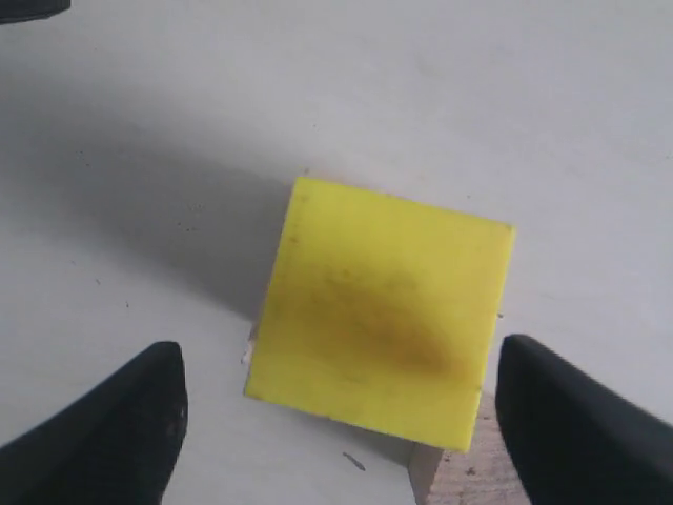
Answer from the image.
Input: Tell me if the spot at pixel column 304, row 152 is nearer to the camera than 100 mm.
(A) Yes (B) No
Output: (B) No
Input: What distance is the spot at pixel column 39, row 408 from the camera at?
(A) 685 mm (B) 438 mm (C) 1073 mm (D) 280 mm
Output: (D) 280 mm
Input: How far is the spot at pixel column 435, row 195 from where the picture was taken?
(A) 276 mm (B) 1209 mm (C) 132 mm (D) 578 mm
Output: (A) 276 mm
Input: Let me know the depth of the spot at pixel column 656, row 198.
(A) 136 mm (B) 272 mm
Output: (B) 272 mm
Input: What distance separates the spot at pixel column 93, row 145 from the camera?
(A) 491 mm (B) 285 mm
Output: (B) 285 mm
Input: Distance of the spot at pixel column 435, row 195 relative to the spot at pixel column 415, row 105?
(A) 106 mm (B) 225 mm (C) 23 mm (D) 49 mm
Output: (D) 49 mm
